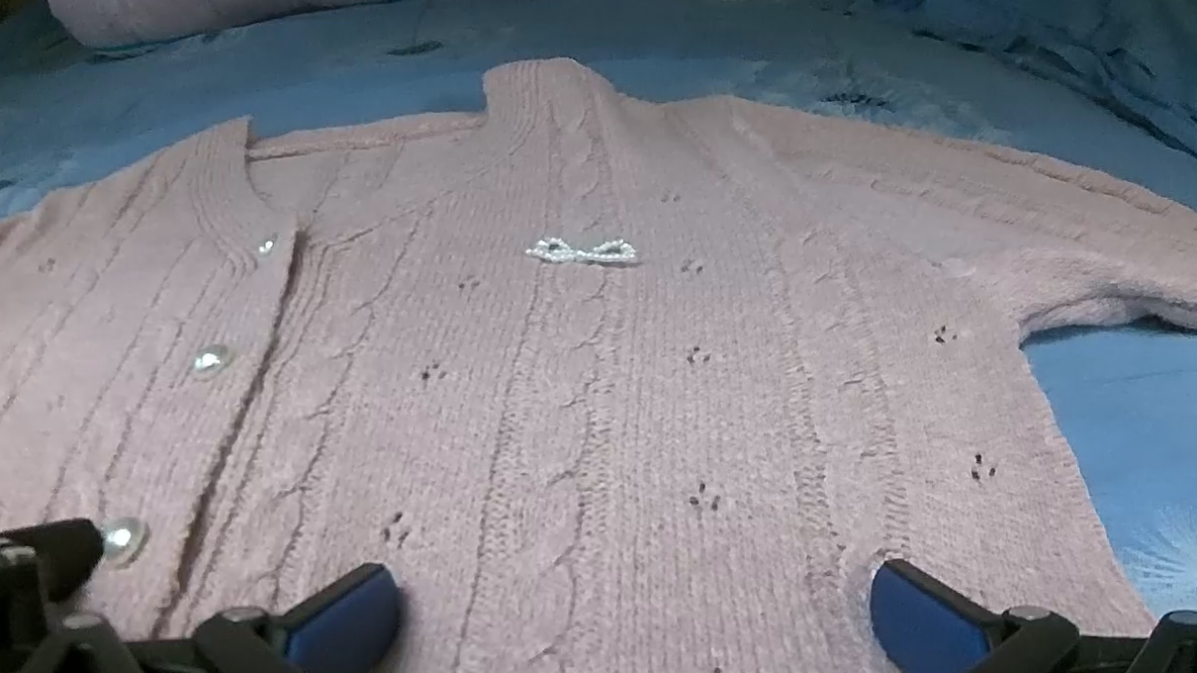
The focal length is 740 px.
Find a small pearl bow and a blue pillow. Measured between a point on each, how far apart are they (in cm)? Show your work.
Small pearl bow: pixel (599, 254), depth ≈ 24.1 cm
Blue pillow: pixel (1166, 24), depth ≈ 41.8 cm
Offset in the image plane ≈ 50.8 cm
Depth offset = 41.8 - 24.1 = 17.7 cm
Total distance = sqrt(offset in the image plane^2 + depth offset^2) = sqrt(50.8^2 + 17.7^2) = 53.8 cm
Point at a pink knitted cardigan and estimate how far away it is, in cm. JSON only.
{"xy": [623, 402], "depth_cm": 17.7}
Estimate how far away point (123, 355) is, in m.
0.203
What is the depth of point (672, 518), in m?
0.149
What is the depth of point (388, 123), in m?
0.353
